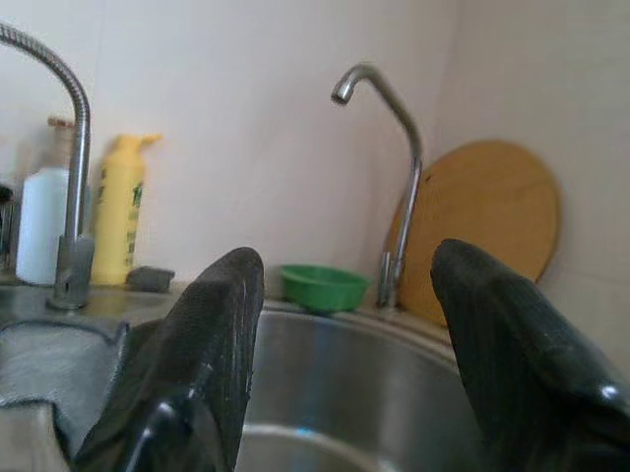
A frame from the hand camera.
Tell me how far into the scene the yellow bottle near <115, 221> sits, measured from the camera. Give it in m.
The depth is 0.496 m.
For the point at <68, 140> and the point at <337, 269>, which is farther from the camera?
The point at <337, 269> is farther.
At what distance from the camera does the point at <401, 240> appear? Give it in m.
0.668 m, roughly.
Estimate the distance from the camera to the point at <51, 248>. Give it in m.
The depth is 0.464 m.
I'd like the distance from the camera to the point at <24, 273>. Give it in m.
About 0.459 m.
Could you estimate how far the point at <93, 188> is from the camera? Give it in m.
Around 0.508 m.
